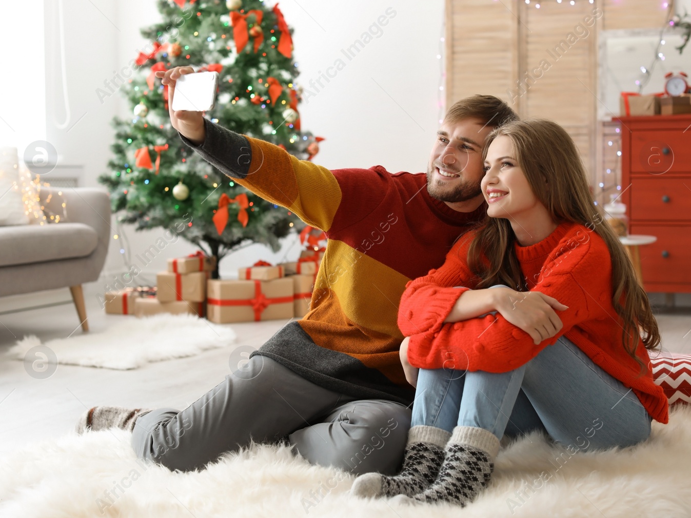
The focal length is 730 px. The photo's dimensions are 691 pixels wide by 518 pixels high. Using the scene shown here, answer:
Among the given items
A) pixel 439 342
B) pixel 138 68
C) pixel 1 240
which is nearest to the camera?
pixel 439 342

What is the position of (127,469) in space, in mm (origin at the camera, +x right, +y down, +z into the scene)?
(-421, 406, 1412)

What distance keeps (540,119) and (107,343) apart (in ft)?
6.64

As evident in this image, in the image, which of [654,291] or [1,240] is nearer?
[1,240]

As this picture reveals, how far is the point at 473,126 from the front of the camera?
1.49 meters

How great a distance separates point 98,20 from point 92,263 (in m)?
2.05

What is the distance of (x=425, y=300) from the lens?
1.31m

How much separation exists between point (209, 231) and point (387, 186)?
2081mm

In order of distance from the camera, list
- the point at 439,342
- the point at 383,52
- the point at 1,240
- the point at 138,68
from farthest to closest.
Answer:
the point at 383,52, the point at 138,68, the point at 1,240, the point at 439,342

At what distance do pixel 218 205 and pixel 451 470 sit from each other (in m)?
2.38

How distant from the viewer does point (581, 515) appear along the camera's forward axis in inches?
44.6

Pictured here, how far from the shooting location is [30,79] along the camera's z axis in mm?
4014

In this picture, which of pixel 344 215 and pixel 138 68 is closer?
pixel 344 215

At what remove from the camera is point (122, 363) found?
2.52 m

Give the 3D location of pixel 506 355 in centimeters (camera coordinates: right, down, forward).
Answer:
(26, 16, 119)

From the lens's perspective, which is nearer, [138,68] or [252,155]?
[252,155]

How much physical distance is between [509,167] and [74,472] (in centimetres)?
100

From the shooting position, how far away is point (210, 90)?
1.25 meters

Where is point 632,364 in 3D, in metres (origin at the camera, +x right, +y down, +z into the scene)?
(0.53, 0.20, 1.34)

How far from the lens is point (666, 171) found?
11.4ft

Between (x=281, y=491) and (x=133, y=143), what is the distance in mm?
2577

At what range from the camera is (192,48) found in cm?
341

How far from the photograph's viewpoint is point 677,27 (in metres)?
3.79
